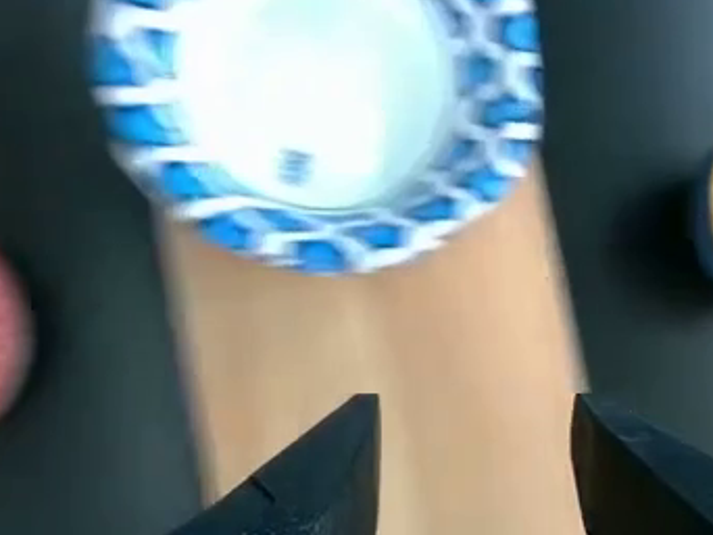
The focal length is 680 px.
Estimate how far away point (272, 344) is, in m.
0.329
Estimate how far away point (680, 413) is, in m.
0.424
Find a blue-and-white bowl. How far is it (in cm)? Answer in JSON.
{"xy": [317, 69], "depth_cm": 32.5}
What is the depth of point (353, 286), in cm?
34.1
